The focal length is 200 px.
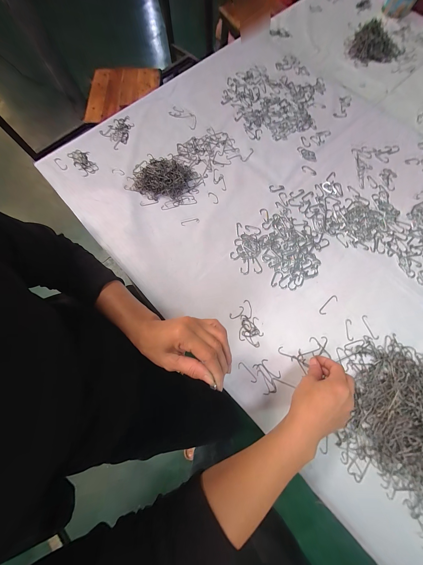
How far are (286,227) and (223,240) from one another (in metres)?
0.143

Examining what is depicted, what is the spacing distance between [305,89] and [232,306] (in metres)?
0.638

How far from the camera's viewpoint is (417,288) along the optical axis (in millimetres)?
394

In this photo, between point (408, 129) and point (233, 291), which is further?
point (408, 129)

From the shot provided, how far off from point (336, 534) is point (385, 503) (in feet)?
3.174

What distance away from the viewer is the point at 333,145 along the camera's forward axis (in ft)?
1.614

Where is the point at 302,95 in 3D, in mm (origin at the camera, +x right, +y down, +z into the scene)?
(250, -510, 539)

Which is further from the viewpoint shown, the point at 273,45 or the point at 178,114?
the point at 273,45

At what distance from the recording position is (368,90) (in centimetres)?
54.4

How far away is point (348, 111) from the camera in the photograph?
519 mm

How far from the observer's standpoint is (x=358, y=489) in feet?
0.999

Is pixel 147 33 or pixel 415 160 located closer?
pixel 415 160

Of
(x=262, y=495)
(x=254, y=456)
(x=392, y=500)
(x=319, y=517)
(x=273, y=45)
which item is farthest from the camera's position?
(x=319, y=517)

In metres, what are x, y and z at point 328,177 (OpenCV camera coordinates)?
(0.278, -0.249, 0.466)

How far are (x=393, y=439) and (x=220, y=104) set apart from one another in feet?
2.697

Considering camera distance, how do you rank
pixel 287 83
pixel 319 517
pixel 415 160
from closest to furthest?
1. pixel 415 160
2. pixel 287 83
3. pixel 319 517

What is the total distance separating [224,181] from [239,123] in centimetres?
18.7

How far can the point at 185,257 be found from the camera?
1.332 feet

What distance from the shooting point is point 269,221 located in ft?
1.427

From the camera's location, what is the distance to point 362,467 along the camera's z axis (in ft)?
1.026

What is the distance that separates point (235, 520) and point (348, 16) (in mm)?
1278

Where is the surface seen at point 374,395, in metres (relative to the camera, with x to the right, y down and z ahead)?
(0.276, 0.191, 0.333)

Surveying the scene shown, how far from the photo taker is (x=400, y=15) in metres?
0.623
